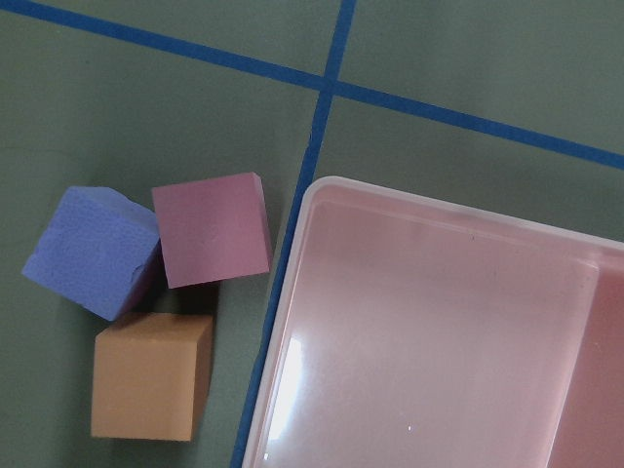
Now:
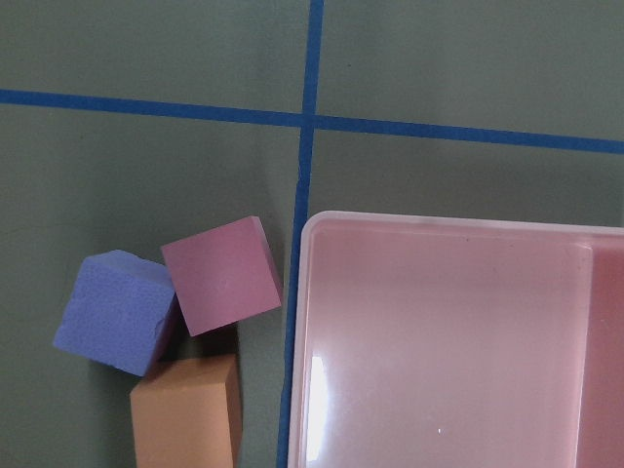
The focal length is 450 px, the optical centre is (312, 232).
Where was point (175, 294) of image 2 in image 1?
[158, 241]
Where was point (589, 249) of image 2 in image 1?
[596, 268]
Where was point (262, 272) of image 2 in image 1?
[254, 233]
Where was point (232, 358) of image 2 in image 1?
[209, 319]
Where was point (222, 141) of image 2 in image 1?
[235, 92]
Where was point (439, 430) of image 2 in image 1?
[409, 428]
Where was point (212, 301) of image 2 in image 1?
[196, 255]
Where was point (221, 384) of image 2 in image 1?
[193, 344]
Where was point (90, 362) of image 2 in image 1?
[60, 298]
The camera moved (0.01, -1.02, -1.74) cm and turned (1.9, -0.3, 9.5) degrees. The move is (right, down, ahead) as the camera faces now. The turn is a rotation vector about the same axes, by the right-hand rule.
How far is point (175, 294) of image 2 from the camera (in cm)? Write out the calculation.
Match in image 1: (158, 241)
Lens distortion: small
Corrected for the turn = (158, 241) rotated by (-1.9, 0.3, -9.5) degrees = (165, 281)
Parallax in y = 281 − 294 = -13 px
Pixels from centre = 281 − 232 = 49 px
Depth = (focal length × move down − pixels from centre × move ahead) / parallax = (450 × (-1.02) − 49 × (-1.74)) / (-13) = (-459 − (-85.26)) / (-13) = -373.74 / (-13) = 28.7 cm
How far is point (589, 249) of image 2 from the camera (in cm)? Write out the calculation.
Match in image 1: (596, 268)
Lens distortion: small
Corrected for the turn = (596, 268) rotated by (-1.9, 0.3, -9.5) degrees = (603, 235)
Parallax in x = 603 − 589 = 14 px
Pixels from centre = 603 − 312 = 291 px
Depth = (focal length × move right − pixels from centre × move ahead) / parallax = (450 × 0.01 − 291 × (-1.74)) / 14 = (4.5 − (-506.34)) / 14 = 510.84 / 14 = 36.5 cm
